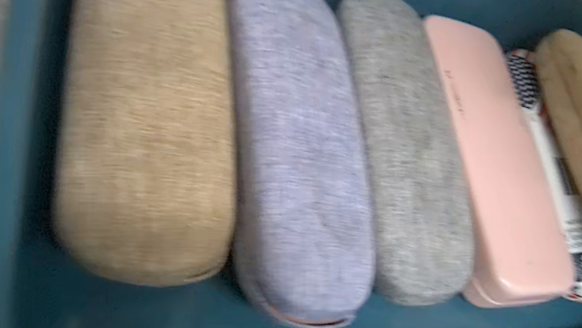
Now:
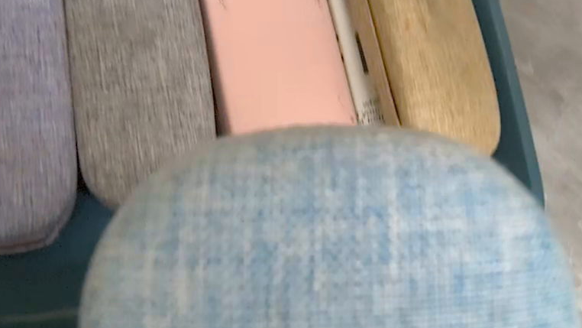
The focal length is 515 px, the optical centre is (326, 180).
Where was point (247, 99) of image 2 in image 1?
[491, 206]
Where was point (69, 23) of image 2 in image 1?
[364, 116]
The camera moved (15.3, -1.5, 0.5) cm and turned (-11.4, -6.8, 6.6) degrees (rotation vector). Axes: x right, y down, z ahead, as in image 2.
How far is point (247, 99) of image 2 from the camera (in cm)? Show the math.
In image 1: (491, 206)
Lens distortion: small
Without the rotation = (491, 206) rotated by (11.4, 6.8, -6.6) degrees = (560, 78)
Parallax in x = 560 - 247 = 313 px
Pixels from centre = 560 - 326 = 234 px
Depth = (focal length * move right - pixels from centre * move ahead) / parallax = (515 * 15.3 - 234 * 0.5) / 313 = (7879.5 - 117) / 313 = 7762.5 / 313 = 24.8 cm
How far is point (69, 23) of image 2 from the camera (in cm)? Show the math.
In image 1: (364, 116)
Lens distortion: small, but non-square pixels can throw off triangulation
Estimated depth ~ 22.6 cm
